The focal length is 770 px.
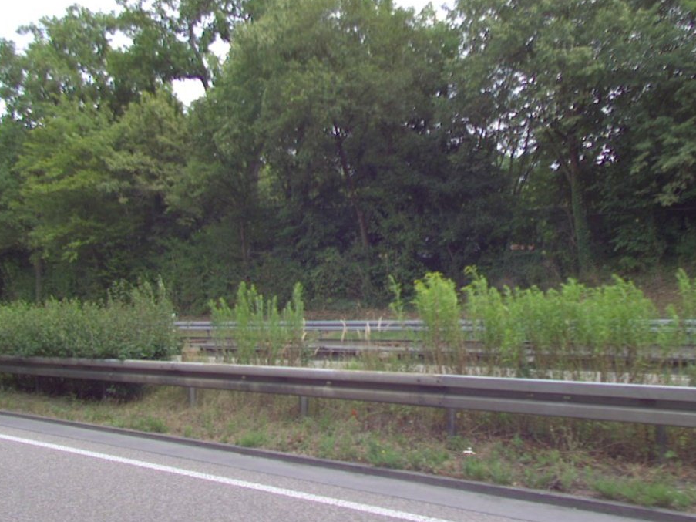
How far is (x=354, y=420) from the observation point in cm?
836

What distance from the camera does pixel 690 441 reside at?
6.41 metres

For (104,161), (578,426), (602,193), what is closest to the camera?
(578,426)

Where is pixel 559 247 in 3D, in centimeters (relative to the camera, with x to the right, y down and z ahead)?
(731, -42, 2704)

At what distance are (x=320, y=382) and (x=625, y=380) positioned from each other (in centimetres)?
307

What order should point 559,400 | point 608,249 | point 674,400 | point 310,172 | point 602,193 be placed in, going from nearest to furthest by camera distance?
point 674,400
point 559,400
point 602,193
point 608,249
point 310,172

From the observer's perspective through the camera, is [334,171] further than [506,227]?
Yes

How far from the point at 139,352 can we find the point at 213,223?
3287 centimetres

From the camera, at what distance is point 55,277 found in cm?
4457

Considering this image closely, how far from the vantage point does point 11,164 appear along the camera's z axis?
47082 millimetres

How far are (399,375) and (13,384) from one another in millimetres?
8893

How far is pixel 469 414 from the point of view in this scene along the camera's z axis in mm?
7635

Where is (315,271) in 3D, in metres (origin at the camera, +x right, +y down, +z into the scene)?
(-1.45, 0.46, 33.34)

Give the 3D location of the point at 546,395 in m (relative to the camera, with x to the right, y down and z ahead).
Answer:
(1.70, 1.12, 6.62)

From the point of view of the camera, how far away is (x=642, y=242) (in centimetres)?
2515

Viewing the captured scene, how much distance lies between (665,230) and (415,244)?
861 centimetres

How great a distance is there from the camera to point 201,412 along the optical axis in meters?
9.62

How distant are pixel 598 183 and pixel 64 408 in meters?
19.6

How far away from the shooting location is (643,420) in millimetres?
6027

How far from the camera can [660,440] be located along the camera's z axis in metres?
6.50

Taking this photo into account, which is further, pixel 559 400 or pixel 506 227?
pixel 506 227

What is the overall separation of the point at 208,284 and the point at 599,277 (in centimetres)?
1794

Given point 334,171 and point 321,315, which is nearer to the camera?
point 321,315
